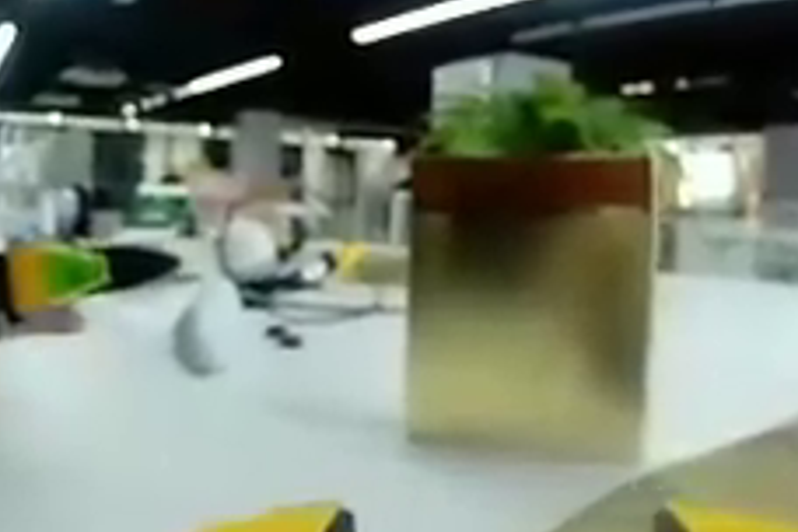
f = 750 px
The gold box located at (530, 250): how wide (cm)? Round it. 12 centimetres
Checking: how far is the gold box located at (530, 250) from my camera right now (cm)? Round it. 35 centimetres
